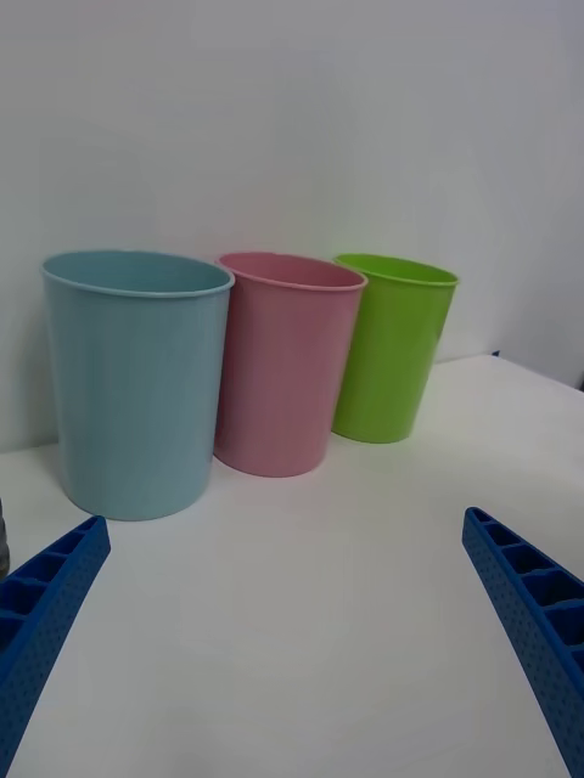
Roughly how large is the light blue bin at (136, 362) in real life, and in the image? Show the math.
True size ≈ 26.8 cm
Edge pixels: (138, 252), (138, 518)
Size in pixels = 518 − 252 = 266 px
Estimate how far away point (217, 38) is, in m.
0.466
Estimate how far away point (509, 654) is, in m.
0.362
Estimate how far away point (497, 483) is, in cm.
59.0
